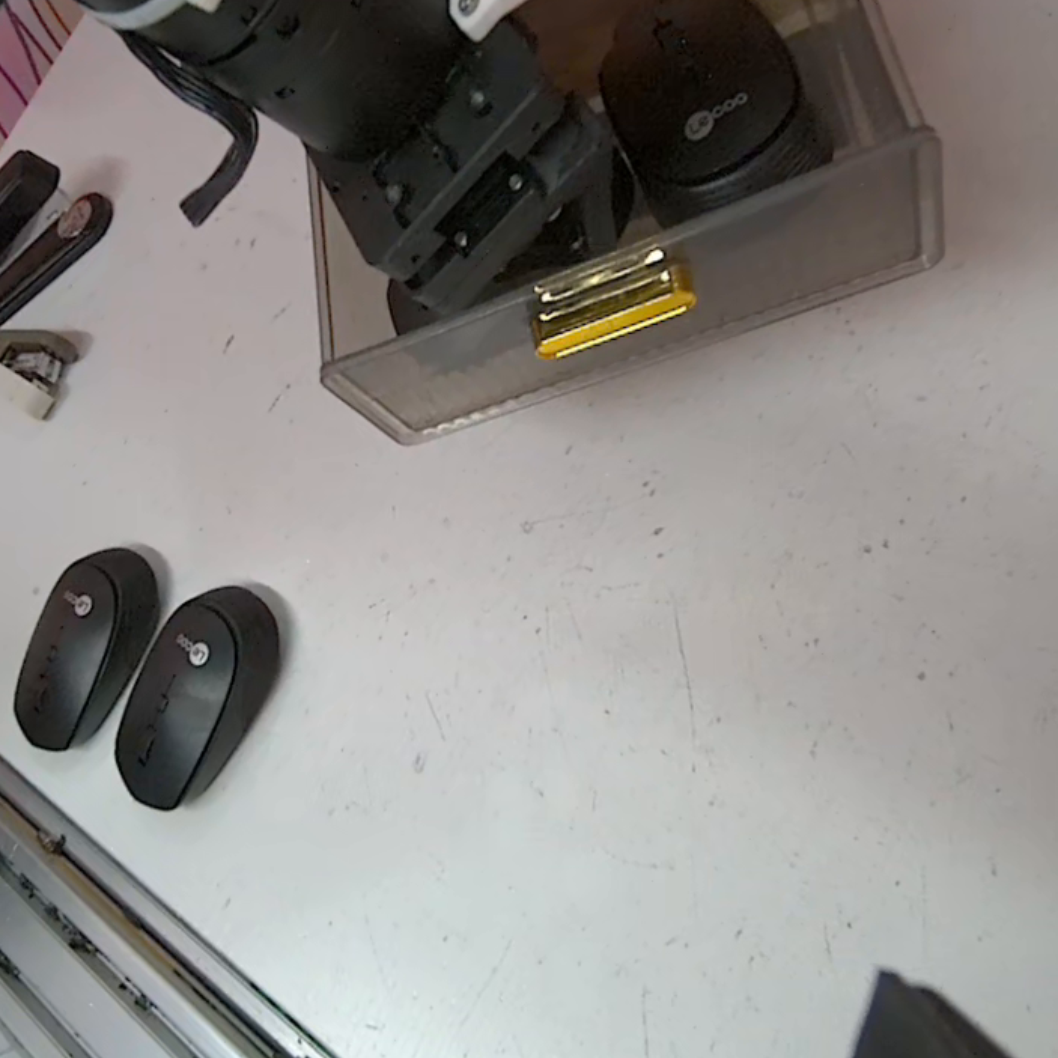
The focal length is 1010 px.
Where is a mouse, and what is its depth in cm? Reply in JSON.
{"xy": [212, 662], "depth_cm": 44.4}
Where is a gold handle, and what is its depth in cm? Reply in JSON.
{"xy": [623, 292], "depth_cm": 32.0}
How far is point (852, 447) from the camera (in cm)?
38.2
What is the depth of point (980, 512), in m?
0.35
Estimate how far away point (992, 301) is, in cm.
38.0
